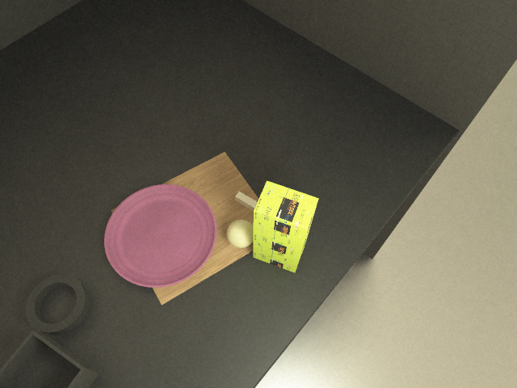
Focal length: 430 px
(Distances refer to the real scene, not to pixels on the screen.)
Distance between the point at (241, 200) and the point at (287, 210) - 242 mm
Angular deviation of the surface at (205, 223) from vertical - 72°
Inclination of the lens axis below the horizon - 62°
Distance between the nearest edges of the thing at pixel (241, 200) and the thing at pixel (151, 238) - 57 mm
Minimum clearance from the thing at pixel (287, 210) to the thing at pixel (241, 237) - 9 mm
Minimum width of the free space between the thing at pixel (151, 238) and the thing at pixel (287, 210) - 79 mm
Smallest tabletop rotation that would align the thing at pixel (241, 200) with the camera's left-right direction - 34°
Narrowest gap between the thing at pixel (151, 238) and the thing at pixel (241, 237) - 22 mm
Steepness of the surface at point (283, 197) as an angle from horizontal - 0°
